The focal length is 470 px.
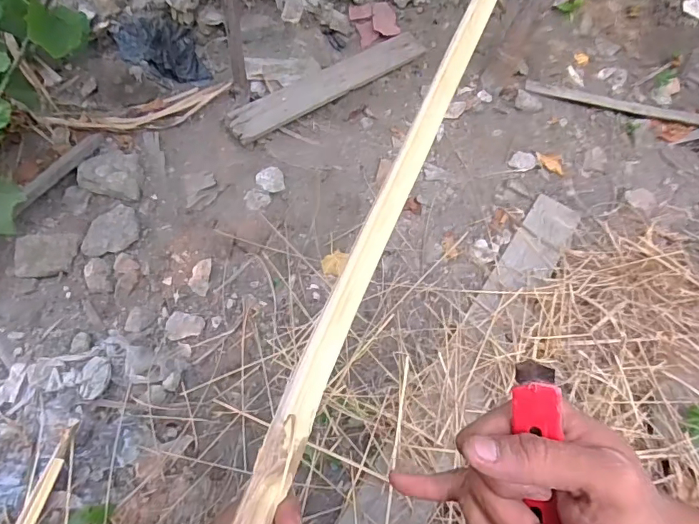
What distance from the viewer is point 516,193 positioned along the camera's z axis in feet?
3.622

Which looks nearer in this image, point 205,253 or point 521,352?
point 521,352

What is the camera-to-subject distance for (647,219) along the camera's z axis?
1057 mm

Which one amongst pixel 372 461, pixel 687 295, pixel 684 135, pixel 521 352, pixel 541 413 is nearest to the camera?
pixel 541 413

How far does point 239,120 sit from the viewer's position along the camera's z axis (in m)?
1.051

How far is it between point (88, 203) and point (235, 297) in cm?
36.3

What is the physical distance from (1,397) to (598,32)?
5.608 feet

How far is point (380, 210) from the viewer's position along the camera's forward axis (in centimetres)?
29.6

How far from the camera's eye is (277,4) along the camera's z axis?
121.1cm

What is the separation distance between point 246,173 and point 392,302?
0.426 m

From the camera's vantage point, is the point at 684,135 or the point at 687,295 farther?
the point at 684,135

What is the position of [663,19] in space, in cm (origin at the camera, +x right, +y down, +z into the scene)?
(89.8, -69.3, 134.0)

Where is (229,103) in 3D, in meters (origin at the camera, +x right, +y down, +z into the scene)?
(-0.283, -0.373, 1.106)

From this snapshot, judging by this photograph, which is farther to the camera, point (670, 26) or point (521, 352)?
point (670, 26)

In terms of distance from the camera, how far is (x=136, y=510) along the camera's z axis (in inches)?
27.47

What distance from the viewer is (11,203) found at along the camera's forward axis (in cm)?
83.1

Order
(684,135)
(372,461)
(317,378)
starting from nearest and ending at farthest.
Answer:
1. (317,378)
2. (372,461)
3. (684,135)

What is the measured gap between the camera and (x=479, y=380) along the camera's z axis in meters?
0.822

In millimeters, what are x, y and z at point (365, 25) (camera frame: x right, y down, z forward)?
(42, -633, 1254)

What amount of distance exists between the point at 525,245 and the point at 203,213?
2.267ft

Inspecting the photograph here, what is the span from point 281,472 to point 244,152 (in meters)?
0.906

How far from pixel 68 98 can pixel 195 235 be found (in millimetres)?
449

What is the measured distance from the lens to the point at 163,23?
1.142 m
